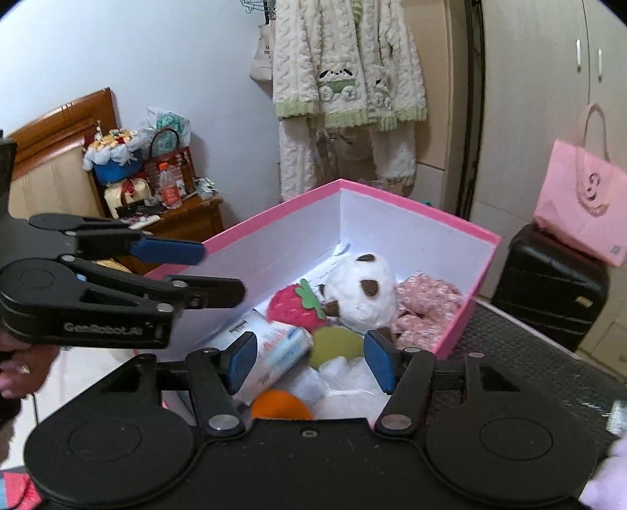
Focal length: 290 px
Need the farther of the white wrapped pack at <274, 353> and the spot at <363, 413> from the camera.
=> It's the white wrapped pack at <274, 353>.
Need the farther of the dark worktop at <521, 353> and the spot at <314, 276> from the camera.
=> It's the spot at <314, 276>.
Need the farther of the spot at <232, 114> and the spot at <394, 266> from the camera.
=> It's the spot at <232, 114>.
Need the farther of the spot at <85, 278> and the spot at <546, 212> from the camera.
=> It's the spot at <546, 212>.
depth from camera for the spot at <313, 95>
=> Roughly 71.8cm from the viewpoint.
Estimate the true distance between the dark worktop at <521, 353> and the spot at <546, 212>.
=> roughly 58.8cm
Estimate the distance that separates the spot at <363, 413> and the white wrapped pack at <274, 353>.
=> It comes to 8.7cm.
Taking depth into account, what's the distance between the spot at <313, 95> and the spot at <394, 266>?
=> Roughly 62.1cm in a straight line.
